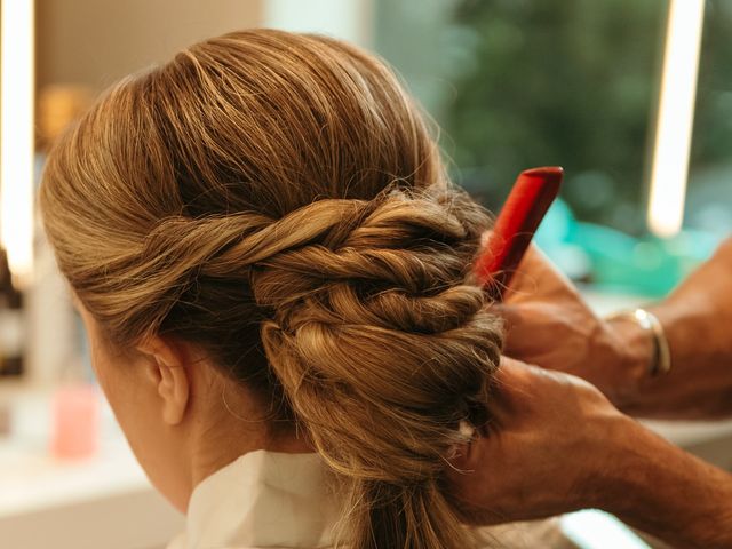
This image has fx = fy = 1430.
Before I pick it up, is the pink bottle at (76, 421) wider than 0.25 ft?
no

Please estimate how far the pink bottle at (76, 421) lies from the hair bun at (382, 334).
3 ft

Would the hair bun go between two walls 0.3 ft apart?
no

